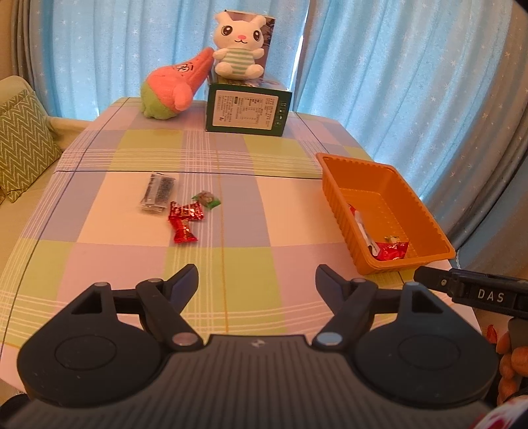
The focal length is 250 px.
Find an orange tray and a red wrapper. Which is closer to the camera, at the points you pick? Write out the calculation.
Orange tray: at (391, 209), depth ≈ 48.8 cm
Red wrapper: at (191, 212), depth ≈ 36.3 cm
Compare the depths: 36.3 < 48.8
Closer: red wrapper
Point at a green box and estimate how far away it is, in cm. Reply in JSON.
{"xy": [255, 106], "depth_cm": 56.2}
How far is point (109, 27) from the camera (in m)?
0.68
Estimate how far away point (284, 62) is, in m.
0.72
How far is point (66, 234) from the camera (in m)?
0.29
